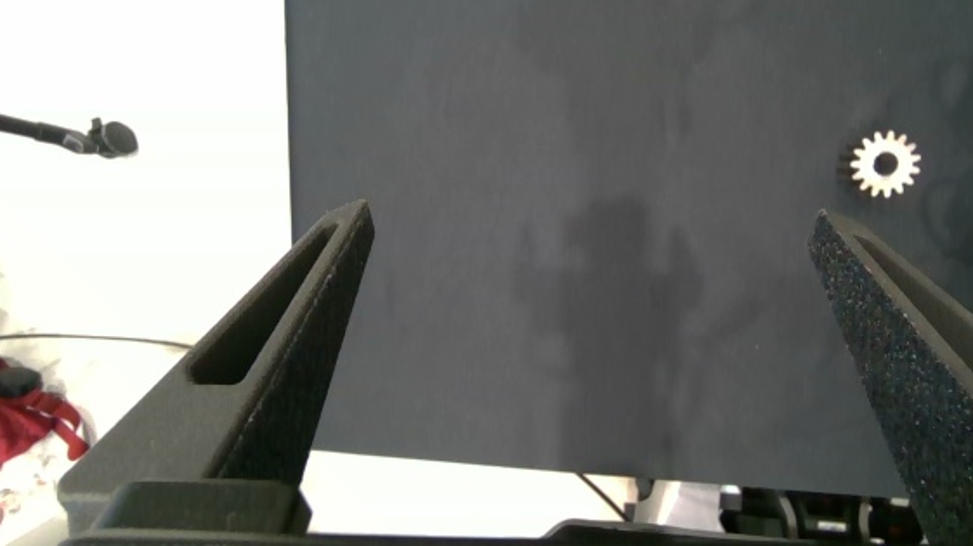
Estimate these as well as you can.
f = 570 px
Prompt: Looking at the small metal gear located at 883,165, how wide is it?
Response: 4.1 centimetres

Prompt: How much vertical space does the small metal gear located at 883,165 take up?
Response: 2.6 centimetres

